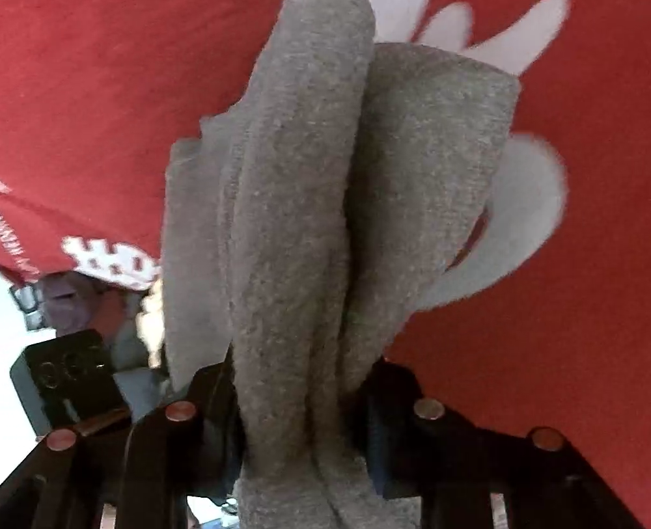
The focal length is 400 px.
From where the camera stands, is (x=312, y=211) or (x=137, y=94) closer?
(x=312, y=211)

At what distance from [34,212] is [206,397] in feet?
2.142

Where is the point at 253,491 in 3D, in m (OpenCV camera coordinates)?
(-0.017, 0.058, 0.090)

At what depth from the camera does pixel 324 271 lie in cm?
8.8

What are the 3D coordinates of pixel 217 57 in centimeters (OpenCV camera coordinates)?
(-6.6, -12.9, 22.0)

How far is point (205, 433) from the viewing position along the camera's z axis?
0.079 metres

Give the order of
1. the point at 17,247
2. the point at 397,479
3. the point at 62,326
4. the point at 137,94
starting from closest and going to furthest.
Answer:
the point at 397,479, the point at 137,94, the point at 17,247, the point at 62,326

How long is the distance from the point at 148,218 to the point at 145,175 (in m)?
0.148

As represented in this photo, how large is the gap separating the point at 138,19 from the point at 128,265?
2.481 ft

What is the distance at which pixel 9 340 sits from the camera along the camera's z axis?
8.001 ft

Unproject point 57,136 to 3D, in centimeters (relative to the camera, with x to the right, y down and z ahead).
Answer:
(-23.1, -10.7, 27.8)

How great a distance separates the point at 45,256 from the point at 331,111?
0.947 m

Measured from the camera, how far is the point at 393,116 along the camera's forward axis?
9.4 centimetres

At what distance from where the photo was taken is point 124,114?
0.848 feet

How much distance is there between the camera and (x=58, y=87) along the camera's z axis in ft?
0.700

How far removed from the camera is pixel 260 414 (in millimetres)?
88

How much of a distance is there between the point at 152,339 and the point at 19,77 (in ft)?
2.980

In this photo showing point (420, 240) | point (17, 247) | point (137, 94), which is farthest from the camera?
point (17, 247)

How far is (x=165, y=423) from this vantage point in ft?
0.250

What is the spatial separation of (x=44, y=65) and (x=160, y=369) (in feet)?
3.203

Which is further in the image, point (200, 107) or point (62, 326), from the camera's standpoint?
point (62, 326)

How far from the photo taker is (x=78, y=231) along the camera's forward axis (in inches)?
25.10

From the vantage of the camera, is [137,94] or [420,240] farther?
[137,94]
